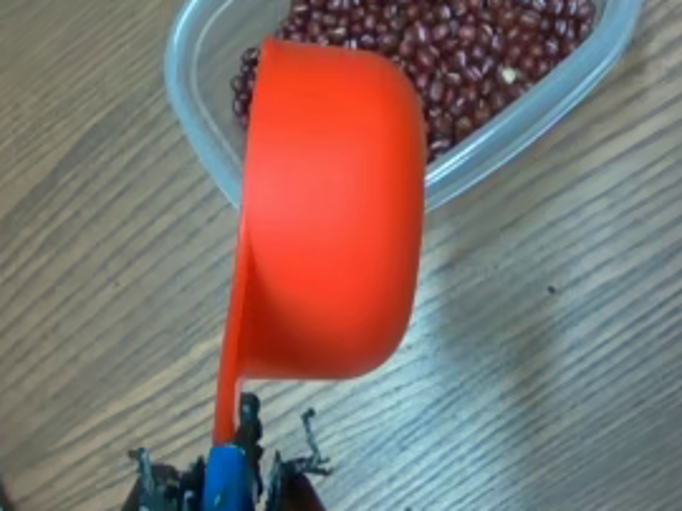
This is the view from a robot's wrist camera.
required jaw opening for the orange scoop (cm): 2.8
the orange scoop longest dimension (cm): 5.2
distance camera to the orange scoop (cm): 11.8
